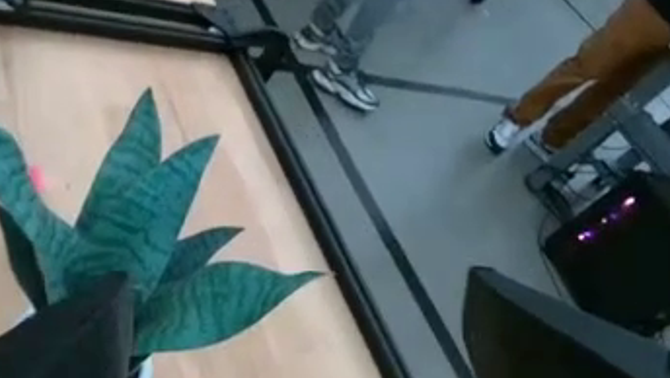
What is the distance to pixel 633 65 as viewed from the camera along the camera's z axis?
279.8 cm

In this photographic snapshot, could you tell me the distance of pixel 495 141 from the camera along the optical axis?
3.02 meters

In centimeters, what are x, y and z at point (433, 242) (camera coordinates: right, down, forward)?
(34.0, 19.2, 233.6)

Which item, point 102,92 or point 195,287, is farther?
point 102,92

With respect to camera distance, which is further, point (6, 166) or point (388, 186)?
point (388, 186)

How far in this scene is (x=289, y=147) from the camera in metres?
0.76

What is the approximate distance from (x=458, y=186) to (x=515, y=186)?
37.1 cm

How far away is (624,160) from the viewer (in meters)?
2.91

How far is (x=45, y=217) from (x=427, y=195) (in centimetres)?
226.4

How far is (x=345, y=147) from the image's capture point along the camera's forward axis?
243.3cm

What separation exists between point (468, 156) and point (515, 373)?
285.1 centimetres

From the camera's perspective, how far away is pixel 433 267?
87.98 inches

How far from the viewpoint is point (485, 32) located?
4.03m

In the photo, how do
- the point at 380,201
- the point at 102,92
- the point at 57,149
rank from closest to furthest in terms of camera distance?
1. the point at 57,149
2. the point at 102,92
3. the point at 380,201

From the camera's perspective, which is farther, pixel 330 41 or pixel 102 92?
pixel 330 41

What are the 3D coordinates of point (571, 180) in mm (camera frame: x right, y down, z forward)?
(1046, -40, 3026)

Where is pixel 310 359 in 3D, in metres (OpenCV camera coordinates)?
(-0.025, 0.159, 0.590)

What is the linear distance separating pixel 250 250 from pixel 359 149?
1858mm

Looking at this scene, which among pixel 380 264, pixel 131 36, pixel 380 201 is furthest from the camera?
pixel 380 201

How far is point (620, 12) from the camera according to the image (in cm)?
275.0

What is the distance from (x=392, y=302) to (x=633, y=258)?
3.246 feet

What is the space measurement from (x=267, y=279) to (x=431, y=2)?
383.6cm

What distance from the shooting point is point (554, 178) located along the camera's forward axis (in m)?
3.00
